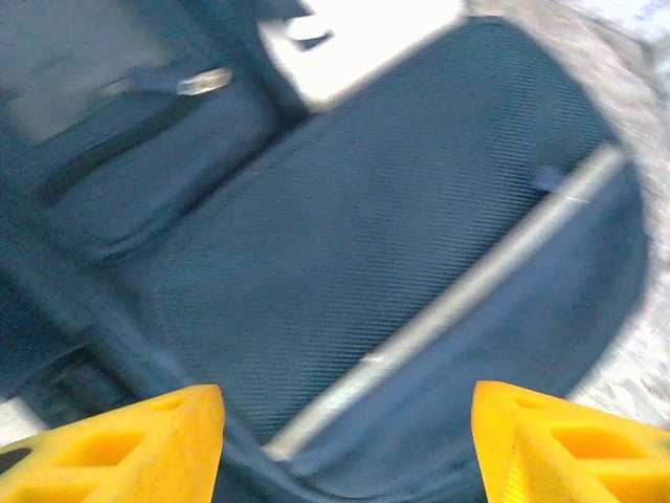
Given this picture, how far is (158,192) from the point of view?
194mm

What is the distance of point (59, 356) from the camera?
7.48 inches

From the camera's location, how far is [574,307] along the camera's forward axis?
22.1 cm

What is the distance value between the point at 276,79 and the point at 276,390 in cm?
16.0

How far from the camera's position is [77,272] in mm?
183

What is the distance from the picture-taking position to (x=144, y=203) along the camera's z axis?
19.2 cm

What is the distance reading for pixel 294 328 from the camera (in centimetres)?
18.8

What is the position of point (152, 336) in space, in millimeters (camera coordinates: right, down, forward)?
(-79, 37, 179)

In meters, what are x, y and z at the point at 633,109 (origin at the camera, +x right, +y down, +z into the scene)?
(0.449, -0.211, 0.605)

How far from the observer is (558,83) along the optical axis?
0.735ft

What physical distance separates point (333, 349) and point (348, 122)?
0.112m

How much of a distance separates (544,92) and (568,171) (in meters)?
0.045

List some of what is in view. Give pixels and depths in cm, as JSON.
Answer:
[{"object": "backpack", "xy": [357, 209], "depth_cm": 20.0}]

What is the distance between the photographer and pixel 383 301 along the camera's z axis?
196mm

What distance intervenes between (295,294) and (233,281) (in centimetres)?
2.9
